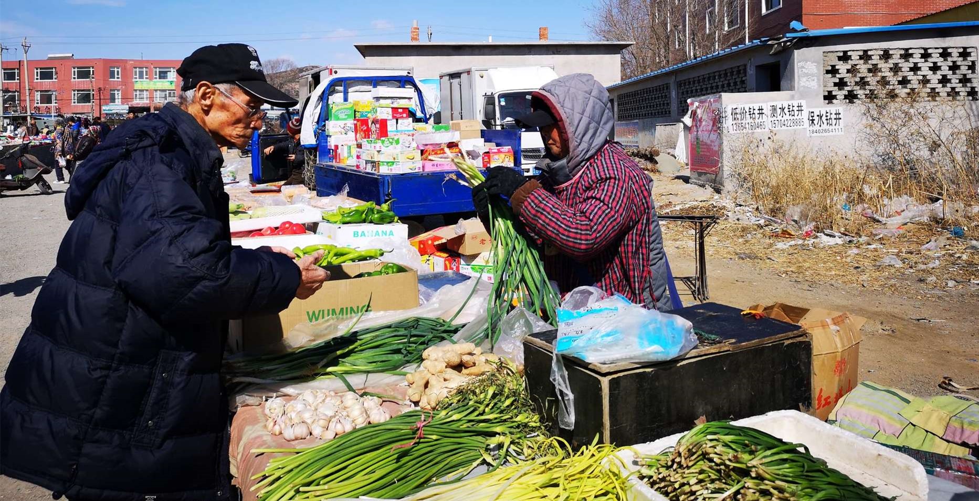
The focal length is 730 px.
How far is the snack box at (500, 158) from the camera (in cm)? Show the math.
Endpoints: (482, 157), (514, 156)
True size ~ 31.5 cm
Size in pixels = sqrt((514 - 482)**2 + (157 - 156)**2) = 32 px
Depth = focal length * true size / size in pixels = 730 * 31.5 / 32 = 718.6 cm
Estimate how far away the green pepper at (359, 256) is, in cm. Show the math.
Endpoints: (329, 260), (384, 252)
True size ~ 32.1 cm
Size in pixels = sqrt((384 - 329)**2 + (260 - 252)**2) = 56 px
Depth = focal length * true size / size in pixels = 730 * 32.1 / 56 = 418.4 cm
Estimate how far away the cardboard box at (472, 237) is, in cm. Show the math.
Endpoints: (446, 241), (492, 241)
True size ~ 36.0 cm
Size in pixels = 492 - 446 = 46 px
Depth = focal length * true size / size in pixels = 730 * 36.0 / 46 = 571.3 cm
